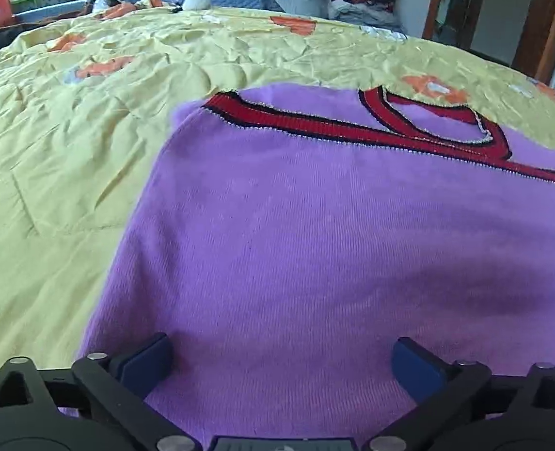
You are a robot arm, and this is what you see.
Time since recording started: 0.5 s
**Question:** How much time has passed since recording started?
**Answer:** 0.5 s has passed since recording started.

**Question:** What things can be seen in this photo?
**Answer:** A knit garment, a flowered bedspread, gripper fingers, and some items in the background.

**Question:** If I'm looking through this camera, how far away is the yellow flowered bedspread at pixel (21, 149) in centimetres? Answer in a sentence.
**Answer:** The depth of the yellow flowered bedspread at pixel (21, 149) is 25.9 centimeters.

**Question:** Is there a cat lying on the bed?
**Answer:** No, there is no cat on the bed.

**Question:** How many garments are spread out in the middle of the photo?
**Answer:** There is one garment spread out there.

